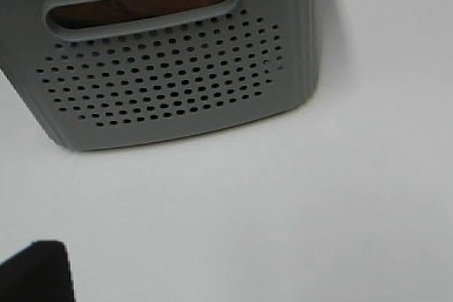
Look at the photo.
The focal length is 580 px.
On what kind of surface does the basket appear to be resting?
A plain white surface
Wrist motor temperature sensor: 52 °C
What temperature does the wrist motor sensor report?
The wrist motor sensor reports a temperature of 52 °C.
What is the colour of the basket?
Grey
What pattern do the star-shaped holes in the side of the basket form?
Rows; the holes are rounded, not star-shaped
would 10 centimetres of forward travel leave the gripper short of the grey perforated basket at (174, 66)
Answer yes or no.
yes
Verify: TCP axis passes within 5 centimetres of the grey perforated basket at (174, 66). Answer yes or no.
no
